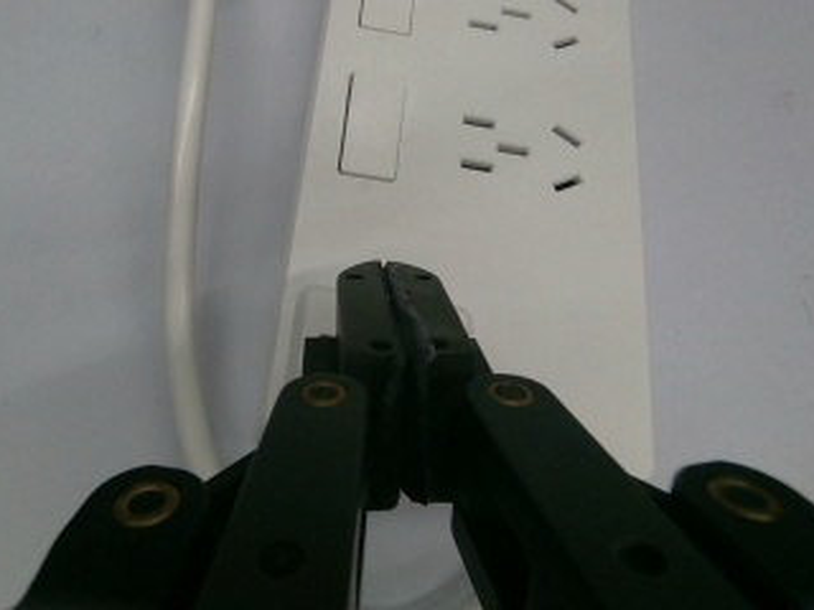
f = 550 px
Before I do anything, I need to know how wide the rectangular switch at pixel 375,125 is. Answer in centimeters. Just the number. 1.4
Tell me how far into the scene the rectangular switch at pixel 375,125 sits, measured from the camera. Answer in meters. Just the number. 0.135
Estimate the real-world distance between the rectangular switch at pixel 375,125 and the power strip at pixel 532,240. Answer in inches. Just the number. 1.9
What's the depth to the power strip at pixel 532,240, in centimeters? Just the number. 13.1
